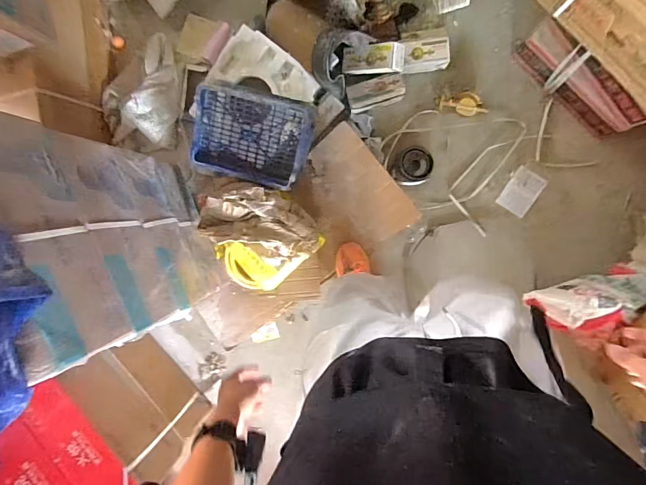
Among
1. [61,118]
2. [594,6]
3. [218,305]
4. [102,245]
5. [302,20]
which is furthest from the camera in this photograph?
[218,305]

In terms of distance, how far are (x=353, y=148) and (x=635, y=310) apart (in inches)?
37.89

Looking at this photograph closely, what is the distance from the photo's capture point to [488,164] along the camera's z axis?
4.596 feet

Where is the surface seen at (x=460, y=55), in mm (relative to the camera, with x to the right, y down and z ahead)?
(469, -638, 1408)

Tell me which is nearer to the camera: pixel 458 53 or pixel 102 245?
pixel 102 245

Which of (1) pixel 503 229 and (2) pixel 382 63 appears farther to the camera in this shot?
(1) pixel 503 229

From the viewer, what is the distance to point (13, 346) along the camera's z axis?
57.5cm

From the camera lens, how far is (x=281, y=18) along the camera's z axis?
1339mm

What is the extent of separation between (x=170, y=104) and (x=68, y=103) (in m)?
0.345

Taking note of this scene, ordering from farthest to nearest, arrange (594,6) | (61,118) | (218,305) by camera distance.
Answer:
1. (218,305)
2. (61,118)
3. (594,6)

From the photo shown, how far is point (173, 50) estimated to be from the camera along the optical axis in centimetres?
145.0

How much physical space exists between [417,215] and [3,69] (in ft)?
4.279

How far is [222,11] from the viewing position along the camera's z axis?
5.018 ft

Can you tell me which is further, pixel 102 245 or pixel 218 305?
pixel 218 305

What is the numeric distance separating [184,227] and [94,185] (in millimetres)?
424

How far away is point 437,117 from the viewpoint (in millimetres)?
1397

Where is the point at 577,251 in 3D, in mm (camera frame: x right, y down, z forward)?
(842, 31, 1387)

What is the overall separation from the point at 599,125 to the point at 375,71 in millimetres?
732

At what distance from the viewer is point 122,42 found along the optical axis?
152.2cm

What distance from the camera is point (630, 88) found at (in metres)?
1.119

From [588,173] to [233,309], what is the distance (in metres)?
1.308

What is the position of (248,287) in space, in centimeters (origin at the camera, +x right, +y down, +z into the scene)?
(-27.3, 16.4, 145.7)

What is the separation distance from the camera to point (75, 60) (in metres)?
1.233
